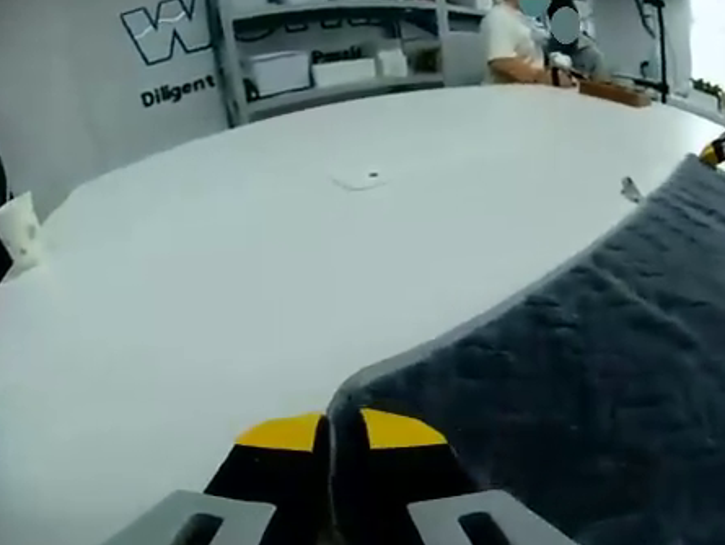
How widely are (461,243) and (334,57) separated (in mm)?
2701

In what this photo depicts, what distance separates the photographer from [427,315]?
0.570ft

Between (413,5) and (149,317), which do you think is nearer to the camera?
(149,317)

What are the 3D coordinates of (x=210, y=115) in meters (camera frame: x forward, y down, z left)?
(2.067, -1.098, 1.046)

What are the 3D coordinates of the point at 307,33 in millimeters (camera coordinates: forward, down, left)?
(2135, -1800, 389)

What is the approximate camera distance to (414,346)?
0.508 feet

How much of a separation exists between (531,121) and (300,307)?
572mm

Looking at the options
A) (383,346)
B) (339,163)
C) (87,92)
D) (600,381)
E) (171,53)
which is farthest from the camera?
(171,53)

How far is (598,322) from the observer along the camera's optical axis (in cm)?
14.2

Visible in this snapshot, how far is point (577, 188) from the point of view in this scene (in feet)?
0.929

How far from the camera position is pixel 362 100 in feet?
2.855

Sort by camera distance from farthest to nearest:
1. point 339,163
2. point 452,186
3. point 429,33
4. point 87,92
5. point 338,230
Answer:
point 429,33 → point 87,92 → point 339,163 → point 452,186 → point 338,230

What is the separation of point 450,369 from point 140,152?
249.9cm

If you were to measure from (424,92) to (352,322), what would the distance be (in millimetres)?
969

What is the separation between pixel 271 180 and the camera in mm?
378

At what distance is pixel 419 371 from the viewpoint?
12.1cm

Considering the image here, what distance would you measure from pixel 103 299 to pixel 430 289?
0.241m

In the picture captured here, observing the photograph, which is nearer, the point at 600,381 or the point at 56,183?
the point at 600,381

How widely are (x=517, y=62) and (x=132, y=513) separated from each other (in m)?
1.637

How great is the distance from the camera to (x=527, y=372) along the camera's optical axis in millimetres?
113

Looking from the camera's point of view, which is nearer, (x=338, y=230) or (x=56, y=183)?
(x=338, y=230)

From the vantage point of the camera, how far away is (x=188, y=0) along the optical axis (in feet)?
5.168

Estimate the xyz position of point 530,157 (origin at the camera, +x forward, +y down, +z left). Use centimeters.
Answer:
(36.2, -13.4, -20.3)
